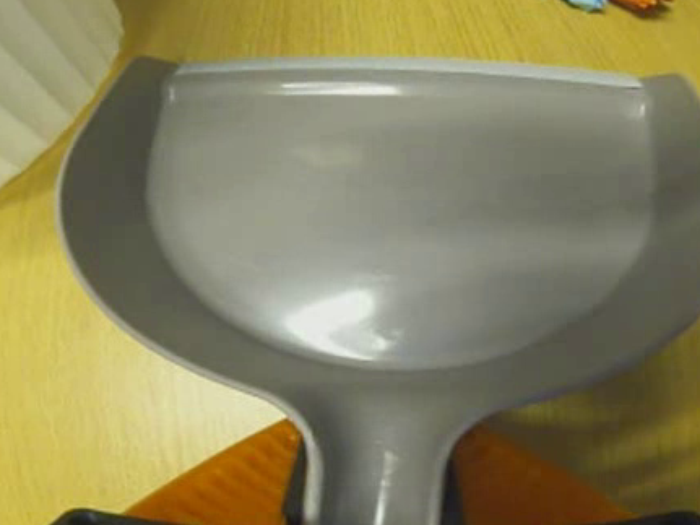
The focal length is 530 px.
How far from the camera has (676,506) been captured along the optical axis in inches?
5.27

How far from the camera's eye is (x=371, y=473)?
0.351 ft

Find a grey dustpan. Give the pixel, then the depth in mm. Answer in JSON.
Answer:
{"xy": [403, 207], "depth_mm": 184}

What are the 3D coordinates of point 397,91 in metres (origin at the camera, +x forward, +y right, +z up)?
(0.199, 0.019, 0.079)

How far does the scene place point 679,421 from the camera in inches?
5.81

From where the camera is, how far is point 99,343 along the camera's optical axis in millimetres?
180

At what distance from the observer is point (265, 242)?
18.4 centimetres

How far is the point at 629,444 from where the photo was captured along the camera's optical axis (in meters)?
0.15

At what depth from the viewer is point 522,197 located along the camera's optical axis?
181 mm

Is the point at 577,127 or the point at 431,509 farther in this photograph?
the point at 577,127

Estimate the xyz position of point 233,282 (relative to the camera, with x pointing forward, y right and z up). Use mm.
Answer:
(177, -41, -8)

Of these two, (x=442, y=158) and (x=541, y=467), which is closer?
(x=541, y=467)

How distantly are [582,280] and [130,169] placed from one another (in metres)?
0.17

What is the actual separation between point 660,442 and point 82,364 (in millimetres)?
215

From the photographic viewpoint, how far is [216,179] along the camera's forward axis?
0.19 metres

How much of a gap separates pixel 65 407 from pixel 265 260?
10.3cm
